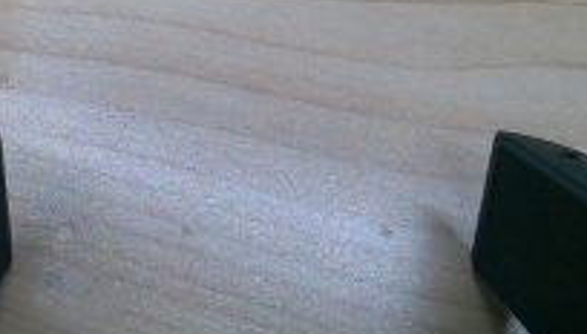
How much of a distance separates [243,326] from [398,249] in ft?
0.095

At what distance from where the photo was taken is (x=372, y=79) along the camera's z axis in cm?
12.2

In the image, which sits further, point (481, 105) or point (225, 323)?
point (481, 105)

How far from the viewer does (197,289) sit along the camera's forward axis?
10.0 centimetres

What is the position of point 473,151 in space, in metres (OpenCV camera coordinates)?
(0.031, -0.003, 0.118)

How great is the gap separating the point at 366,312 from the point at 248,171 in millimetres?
30

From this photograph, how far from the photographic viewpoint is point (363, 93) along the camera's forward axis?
120mm

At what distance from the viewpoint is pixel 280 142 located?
11.3cm

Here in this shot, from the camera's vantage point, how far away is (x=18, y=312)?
0.094 m

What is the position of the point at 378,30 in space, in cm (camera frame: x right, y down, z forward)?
(1.6, -2.7, 12.7)

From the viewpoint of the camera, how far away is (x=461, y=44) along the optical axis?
0.420 ft

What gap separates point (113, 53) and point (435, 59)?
62mm

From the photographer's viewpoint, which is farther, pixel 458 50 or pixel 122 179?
pixel 458 50

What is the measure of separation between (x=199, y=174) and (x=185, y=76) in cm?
2.0

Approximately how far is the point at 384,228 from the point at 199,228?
0.101 ft

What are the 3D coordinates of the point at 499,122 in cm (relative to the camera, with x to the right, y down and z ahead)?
(3.7, -0.8, 12.1)

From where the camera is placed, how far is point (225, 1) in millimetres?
125

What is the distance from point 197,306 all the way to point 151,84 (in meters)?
0.042

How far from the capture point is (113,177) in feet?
0.346

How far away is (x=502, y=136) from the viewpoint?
90 millimetres
